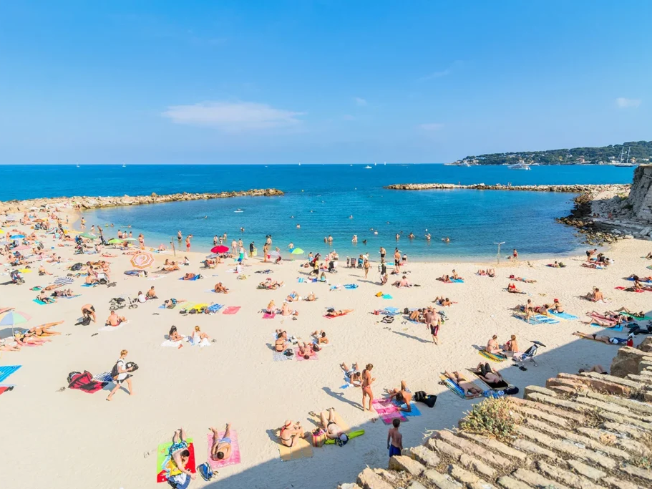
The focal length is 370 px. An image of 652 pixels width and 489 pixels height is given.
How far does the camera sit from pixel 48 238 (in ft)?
112

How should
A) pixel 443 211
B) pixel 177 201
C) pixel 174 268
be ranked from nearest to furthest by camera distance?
1. pixel 174 268
2. pixel 443 211
3. pixel 177 201

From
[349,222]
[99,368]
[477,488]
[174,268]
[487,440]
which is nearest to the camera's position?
[477,488]

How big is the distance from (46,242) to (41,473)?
103 feet

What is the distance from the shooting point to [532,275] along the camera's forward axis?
2225 cm

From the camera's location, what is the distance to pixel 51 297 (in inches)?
703

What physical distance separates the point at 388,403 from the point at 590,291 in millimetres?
15039

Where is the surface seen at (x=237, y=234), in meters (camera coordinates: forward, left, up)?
(39.68, 9.32, 1.05)

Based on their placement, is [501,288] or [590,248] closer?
[501,288]

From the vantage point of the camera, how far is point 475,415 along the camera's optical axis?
5.28 metres

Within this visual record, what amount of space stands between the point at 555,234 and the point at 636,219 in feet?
24.1

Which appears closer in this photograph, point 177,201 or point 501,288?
point 501,288

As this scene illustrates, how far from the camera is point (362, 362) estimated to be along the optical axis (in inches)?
480

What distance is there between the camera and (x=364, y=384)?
9.75 m

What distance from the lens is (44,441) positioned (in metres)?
8.57

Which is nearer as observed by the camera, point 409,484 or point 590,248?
point 409,484

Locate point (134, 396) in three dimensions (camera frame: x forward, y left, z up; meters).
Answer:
(10.28, 5.24, -4.18)

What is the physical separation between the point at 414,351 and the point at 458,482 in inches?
353

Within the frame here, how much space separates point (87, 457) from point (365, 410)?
635 cm

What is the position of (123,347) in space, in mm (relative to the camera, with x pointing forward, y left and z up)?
(13176, 7117, -3624)

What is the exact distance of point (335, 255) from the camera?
84.8 feet

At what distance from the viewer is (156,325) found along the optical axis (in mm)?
15175

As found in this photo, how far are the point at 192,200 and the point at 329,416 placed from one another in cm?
7312
